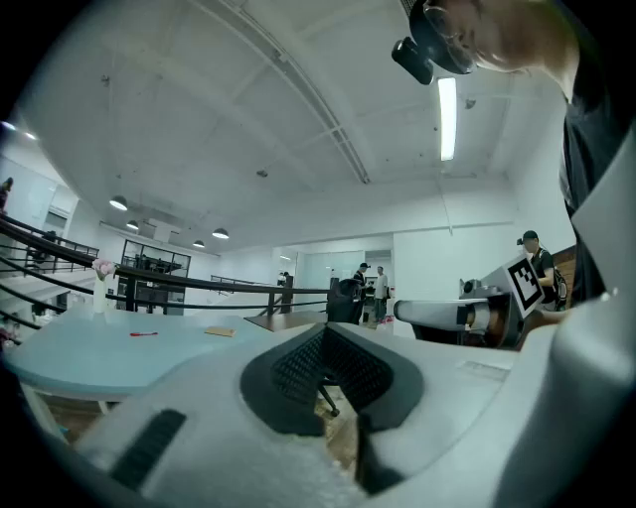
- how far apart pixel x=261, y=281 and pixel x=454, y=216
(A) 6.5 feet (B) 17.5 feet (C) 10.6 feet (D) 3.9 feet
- B
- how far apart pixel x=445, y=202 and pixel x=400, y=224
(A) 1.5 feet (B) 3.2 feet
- B
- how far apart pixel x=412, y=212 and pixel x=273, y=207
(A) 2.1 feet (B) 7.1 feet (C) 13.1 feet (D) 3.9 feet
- C
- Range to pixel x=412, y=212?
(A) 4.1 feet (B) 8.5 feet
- B
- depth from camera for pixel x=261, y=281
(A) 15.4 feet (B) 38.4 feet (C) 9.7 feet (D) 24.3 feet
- A
